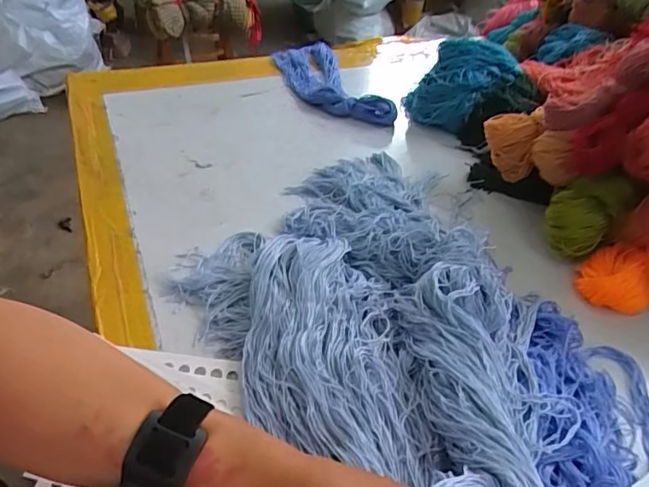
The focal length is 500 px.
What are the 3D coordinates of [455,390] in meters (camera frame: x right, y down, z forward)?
(0.093, 0.105, 0.365)

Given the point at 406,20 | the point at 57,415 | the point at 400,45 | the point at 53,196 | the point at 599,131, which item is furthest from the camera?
the point at 406,20

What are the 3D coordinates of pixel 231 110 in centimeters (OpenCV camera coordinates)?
(-13.5, -19.4, 72.9)

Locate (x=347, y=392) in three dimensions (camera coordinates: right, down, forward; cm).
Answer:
(1.7, 11.0, 37.2)

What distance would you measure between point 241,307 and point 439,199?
0.964 ft

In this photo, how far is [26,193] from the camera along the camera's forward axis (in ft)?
5.105

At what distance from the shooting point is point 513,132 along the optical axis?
61.2 centimetres

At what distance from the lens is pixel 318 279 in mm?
453

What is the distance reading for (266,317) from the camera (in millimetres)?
431

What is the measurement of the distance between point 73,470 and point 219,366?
0.148 m

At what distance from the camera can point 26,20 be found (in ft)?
6.425

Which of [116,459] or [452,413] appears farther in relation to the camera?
[452,413]

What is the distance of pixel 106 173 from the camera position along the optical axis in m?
0.609

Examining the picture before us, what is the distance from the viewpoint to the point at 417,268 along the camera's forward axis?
1.597 feet

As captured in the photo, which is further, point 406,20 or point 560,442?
point 406,20

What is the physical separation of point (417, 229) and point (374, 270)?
6.1cm

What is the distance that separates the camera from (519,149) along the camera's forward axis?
60.5cm

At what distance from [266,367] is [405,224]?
212 mm

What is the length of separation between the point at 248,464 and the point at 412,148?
0.545 m

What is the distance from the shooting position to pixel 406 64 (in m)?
0.940

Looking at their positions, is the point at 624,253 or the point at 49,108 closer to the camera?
the point at 624,253

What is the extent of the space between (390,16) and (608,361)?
244.0 cm

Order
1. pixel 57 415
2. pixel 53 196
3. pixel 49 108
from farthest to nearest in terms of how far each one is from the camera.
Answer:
pixel 49 108 → pixel 53 196 → pixel 57 415
